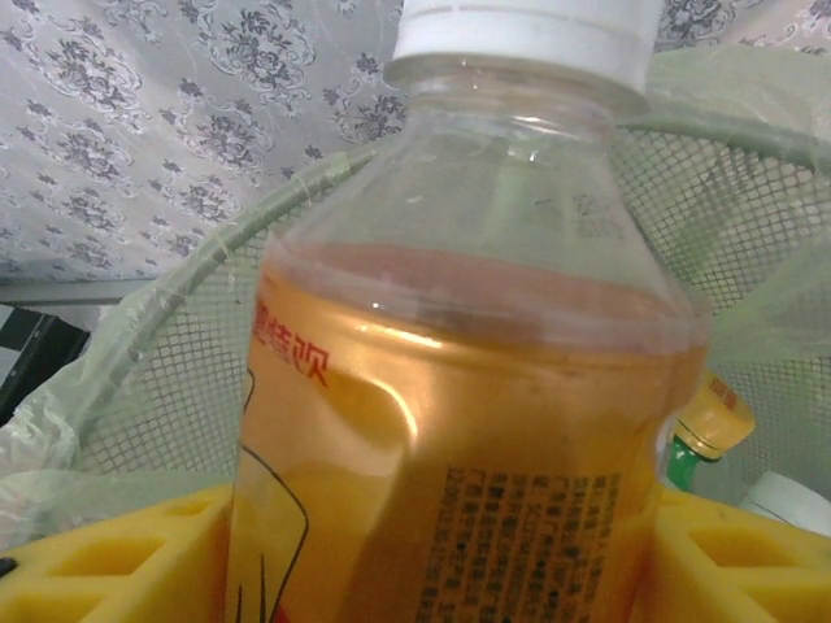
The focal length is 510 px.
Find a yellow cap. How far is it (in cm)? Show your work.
Position in the image: (717, 418)
Edge pixels: (687, 444), (737, 394)
Apparent size = √((737 - 687)² + (444 - 394)²) = 71 px
Physical size ≈ 2.5 cm
Distance = focal length × physical size / apparent size = 510 × 2.5 / 71 = 18.0 cm
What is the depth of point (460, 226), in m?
0.069
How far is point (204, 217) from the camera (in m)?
0.440
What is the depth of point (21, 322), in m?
0.484
